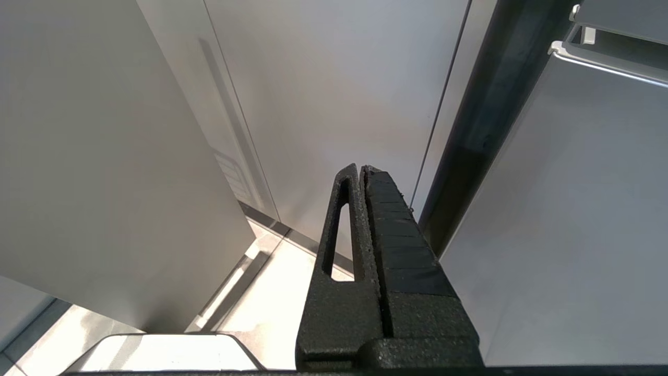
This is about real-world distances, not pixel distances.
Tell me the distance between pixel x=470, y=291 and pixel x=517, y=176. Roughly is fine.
23 centimeters.
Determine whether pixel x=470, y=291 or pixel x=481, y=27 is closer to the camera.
Pixel x=481, y=27.
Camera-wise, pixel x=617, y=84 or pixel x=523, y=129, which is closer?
Pixel x=617, y=84.
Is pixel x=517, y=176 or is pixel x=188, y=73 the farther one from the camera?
Pixel x=188, y=73.
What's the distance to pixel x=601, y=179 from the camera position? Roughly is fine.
24 centimeters.
